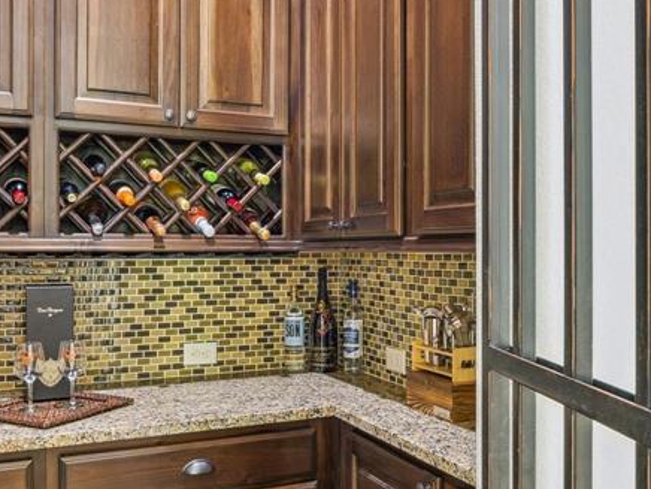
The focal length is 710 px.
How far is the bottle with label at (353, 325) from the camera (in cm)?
284.6
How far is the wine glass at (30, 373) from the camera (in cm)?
226.6
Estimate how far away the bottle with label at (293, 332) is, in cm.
282.8
